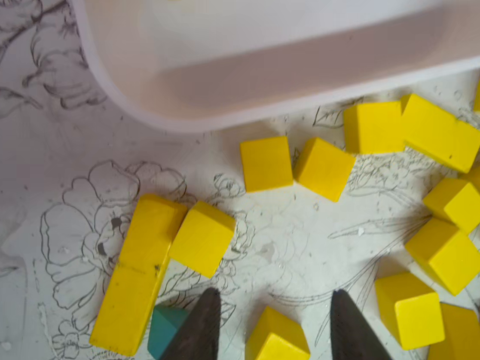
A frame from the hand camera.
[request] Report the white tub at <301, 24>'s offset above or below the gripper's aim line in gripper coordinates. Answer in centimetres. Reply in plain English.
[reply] For the arm to point straight at the white tub at <301, 24>, its up/down shift in the gripper's frame is 6.5 cm up.
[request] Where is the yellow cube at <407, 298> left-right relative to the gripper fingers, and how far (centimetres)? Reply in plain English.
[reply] The off-center distance of the yellow cube at <407, 298> from the gripper centerline is 8.2 cm to the right.
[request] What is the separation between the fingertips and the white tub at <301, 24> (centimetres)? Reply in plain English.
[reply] The gap between the jaw tips and the white tub at <301, 24> is about 17.2 cm.
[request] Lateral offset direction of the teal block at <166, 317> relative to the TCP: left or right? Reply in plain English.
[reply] For alignment with the teal block at <166, 317>, the direction of travel is left.
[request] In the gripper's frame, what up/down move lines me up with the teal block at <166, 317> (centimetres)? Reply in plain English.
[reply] The up/down offset of the teal block at <166, 317> from the tool axis, in the gripper's own frame, is 9.2 cm down.
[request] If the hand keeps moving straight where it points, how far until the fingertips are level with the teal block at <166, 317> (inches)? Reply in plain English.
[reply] The forward distance from the fingertips along the tool axis to the teal block at <166, 317> is 2.3 in.
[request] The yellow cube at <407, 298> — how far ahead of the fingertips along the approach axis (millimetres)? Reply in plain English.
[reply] Looking down the gripper's axis, the fingertips are behind the yellow cube at <407, 298> by 58 mm.
